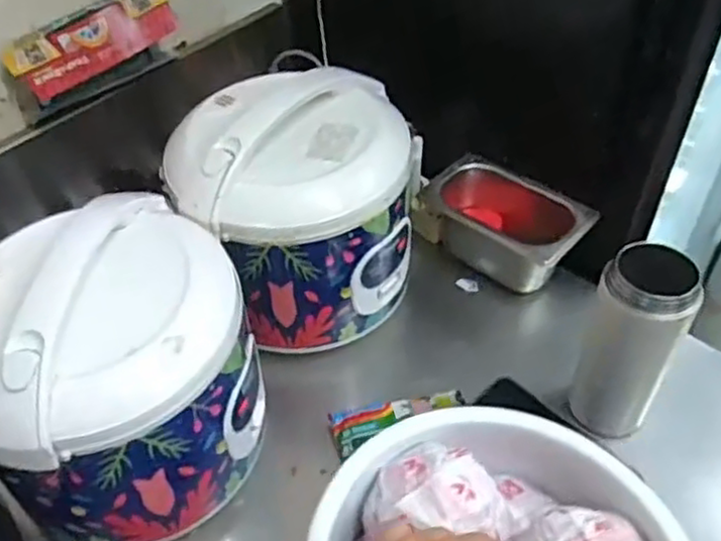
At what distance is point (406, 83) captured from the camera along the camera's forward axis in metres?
0.905

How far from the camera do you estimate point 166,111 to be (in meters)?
0.996

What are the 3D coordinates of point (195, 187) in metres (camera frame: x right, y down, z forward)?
(-0.156, -0.079, 0.654)

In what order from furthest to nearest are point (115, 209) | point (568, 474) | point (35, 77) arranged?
point (35, 77), point (115, 209), point (568, 474)

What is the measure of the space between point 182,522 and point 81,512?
8.9 centimetres

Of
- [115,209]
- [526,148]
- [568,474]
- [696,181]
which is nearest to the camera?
[568,474]

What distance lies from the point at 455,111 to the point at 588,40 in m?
0.197

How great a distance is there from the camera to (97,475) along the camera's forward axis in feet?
1.723

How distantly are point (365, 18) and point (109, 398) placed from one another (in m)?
0.590

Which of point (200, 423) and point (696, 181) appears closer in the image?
point (200, 423)

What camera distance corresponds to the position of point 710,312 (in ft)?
4.445

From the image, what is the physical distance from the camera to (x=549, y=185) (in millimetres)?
832

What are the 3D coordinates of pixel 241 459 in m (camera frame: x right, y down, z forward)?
(-0.109, 0.173, 0.644)

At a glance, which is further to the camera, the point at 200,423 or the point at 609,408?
the point at 609,408

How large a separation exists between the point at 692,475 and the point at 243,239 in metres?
0.483

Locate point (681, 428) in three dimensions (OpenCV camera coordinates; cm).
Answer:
(31.0, 15.3, 72.0)

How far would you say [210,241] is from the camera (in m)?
0.606

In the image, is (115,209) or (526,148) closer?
(115,209)

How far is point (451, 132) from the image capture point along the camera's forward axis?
89.8 cm

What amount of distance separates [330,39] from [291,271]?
40.7 centimetres

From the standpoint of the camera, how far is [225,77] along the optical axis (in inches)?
41.36

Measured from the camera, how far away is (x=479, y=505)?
432 millimetres

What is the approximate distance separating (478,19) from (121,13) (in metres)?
0.402
